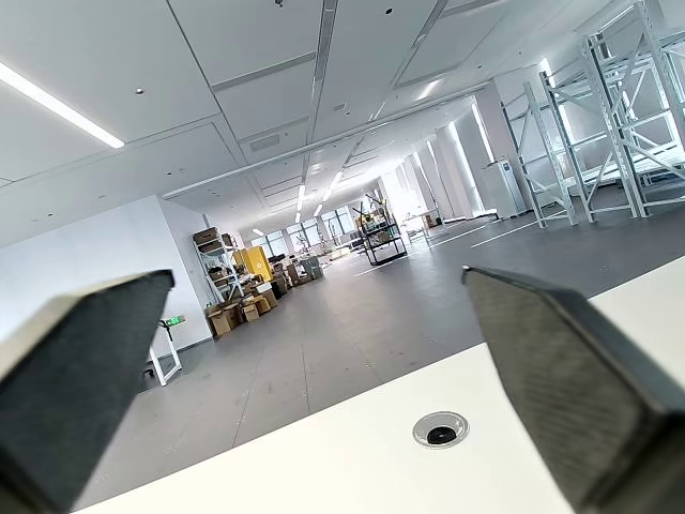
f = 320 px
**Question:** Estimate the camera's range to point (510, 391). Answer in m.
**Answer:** About 0.073 m from the camera.

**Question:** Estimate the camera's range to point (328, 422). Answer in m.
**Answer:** About 0.515 m from the camera.

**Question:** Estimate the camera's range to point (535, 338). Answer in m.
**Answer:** About 0.063 m from the camera.

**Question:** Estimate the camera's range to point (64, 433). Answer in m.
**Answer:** About 0.055 m from the camera.

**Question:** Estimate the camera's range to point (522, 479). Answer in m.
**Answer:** About 0.282 m from the camera.

